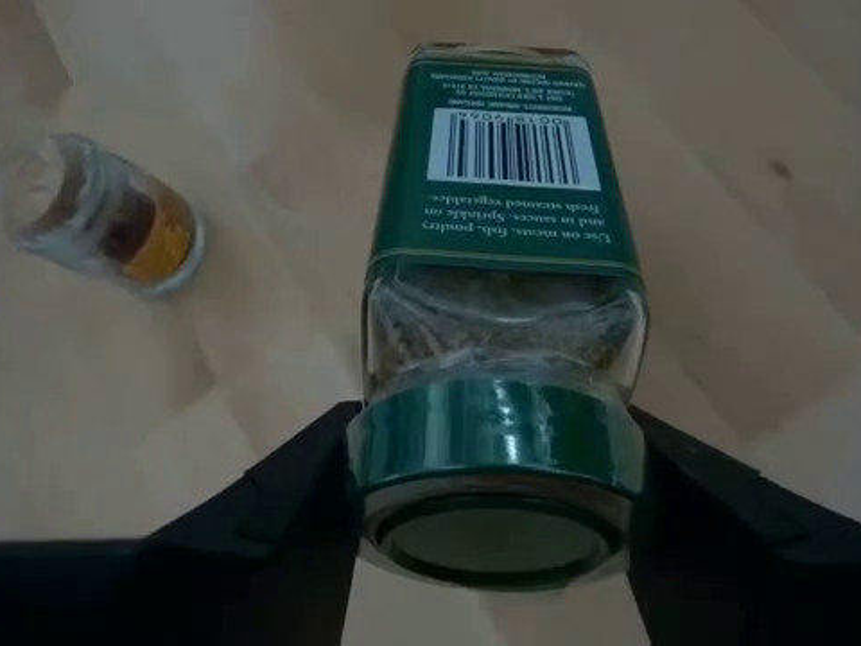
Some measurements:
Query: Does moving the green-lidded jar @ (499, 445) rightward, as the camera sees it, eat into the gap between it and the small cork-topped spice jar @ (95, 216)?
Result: no
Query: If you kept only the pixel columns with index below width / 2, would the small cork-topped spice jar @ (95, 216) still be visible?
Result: yes
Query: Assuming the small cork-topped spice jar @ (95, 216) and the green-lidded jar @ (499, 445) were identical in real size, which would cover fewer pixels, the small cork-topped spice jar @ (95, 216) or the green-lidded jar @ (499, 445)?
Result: the small cork-topped spice jar
